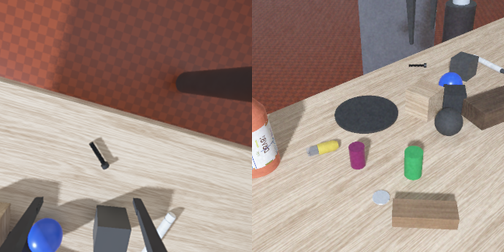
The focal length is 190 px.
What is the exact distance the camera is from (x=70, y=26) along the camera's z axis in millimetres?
755

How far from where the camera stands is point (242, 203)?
0.270 meters

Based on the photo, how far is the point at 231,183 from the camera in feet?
0.854

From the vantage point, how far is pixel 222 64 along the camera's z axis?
0.906 metres

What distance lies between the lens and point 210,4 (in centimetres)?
83.9

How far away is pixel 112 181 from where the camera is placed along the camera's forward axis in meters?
0.232

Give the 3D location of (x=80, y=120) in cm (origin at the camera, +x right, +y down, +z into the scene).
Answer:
(-5.2, -0.6, 20.8)

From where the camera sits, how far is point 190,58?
2.866 ft

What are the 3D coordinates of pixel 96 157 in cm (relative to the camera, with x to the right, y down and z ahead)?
(-3.6, 3.7, 22.1)

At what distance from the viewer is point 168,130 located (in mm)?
229

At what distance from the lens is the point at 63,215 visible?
231mm

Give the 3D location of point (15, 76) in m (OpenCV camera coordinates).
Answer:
(-0.470, -0.208, 0.756)
